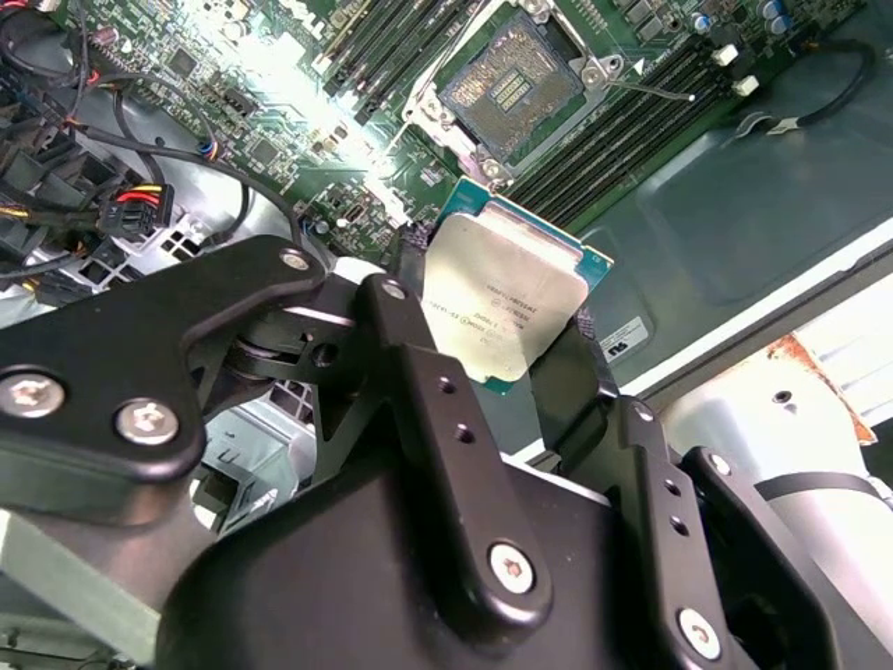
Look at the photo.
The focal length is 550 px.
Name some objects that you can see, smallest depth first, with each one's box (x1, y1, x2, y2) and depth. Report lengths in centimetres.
1. black cable connector: [96, 184, 174, 239]; 24.5 cm
2. black RAM slot: [324, 0, 410, 95]; 27.3 cm
3. black RAM slot: [354, 0, 445, 91]; 27.4 cm
4. metal CPU socket: [440, 11, 583, 162]; 28.8 cm
5. black RAM slot: [357, 0, 470, 123]; 29.1 cm
6. black RAM slot: [512, 36, 703, 201]; 29.4 cm
7. black RAM slot: [522, 57, 709, 208]; 29.6 cm
8. black RAM slot: [527, 67, 713, 212]; 29.9 cm
9. black RAM slot: [554, 85, 723, 226]; 29.9 cm
10. green motherboard: [88, 0, 861, 262]; 30.0 cm

